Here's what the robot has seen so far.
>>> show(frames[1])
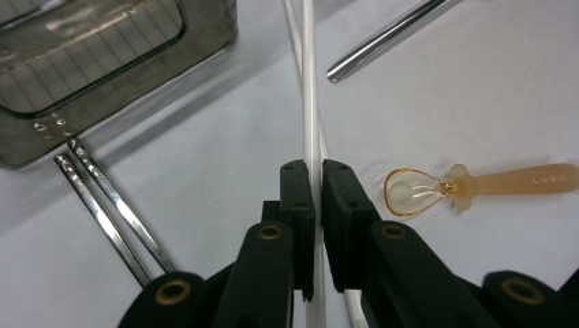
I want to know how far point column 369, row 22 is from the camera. ~20.1 centimeters
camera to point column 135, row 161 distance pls ~16.6 centimeters
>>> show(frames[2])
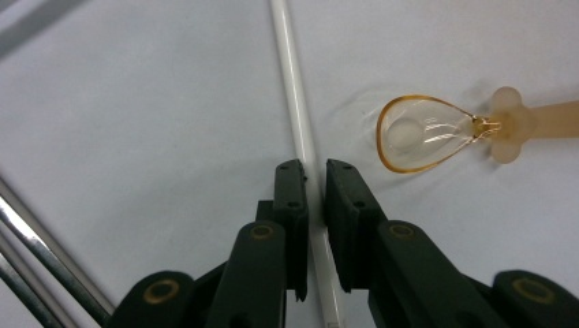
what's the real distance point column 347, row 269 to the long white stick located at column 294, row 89 ~6.8 centimeters
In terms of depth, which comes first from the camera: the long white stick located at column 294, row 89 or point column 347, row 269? Point column 347, row 269
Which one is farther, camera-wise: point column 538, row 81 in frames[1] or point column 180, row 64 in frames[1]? Point column 538, row 81 in frames[1]
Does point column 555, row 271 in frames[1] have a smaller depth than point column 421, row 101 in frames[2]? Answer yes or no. No
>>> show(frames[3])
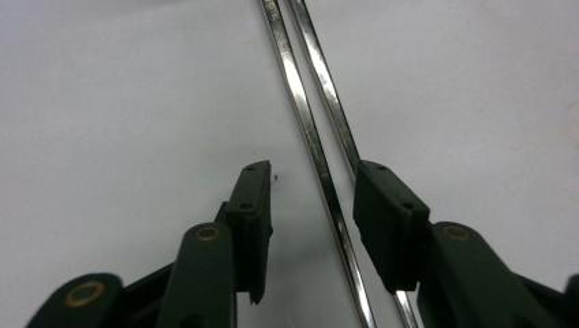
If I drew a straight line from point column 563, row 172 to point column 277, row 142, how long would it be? ~13.0 centimeters
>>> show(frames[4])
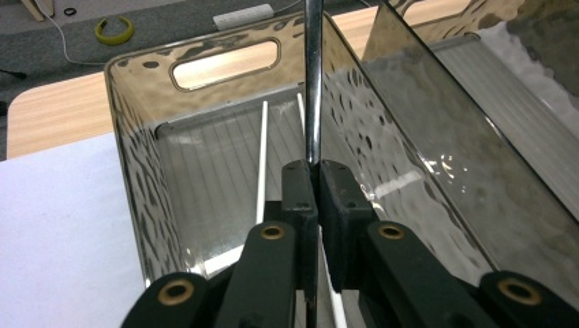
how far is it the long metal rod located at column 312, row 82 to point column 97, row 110 ~27.3 centimeters
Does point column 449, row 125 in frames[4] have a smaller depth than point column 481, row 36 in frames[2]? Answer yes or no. No
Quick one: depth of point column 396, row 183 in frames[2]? ~11.4 centimeters
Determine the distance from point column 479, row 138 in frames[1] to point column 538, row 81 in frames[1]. ~6.7 centimeters
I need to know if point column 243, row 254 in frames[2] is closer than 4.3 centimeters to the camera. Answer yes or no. No
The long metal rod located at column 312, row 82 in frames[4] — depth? ~9.2 centimeters
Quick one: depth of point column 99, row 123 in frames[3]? ~11.6 centimeters
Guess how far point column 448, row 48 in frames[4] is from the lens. ~31.5 centimeters
